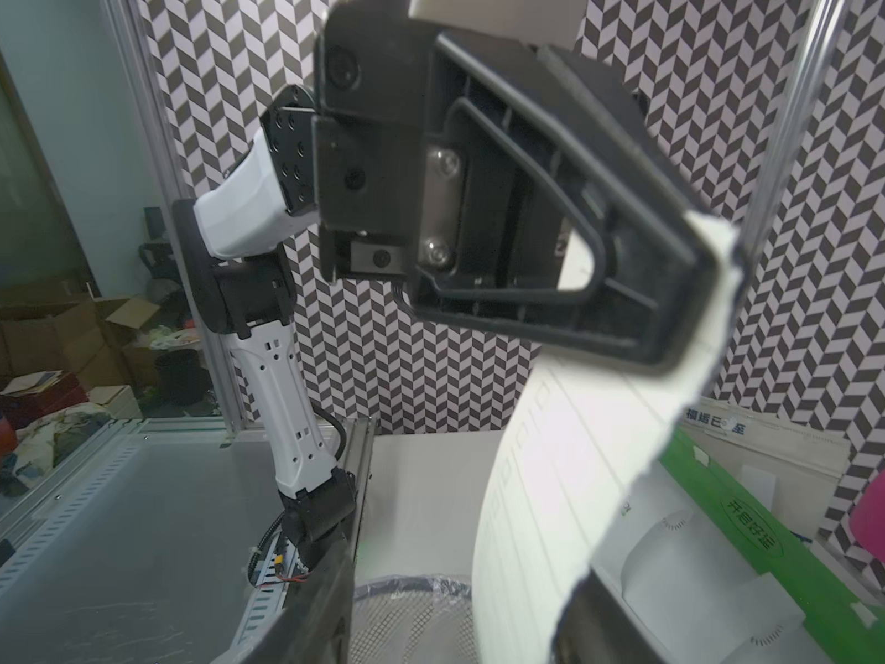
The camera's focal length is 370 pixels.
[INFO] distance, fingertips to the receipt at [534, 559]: 33 mm
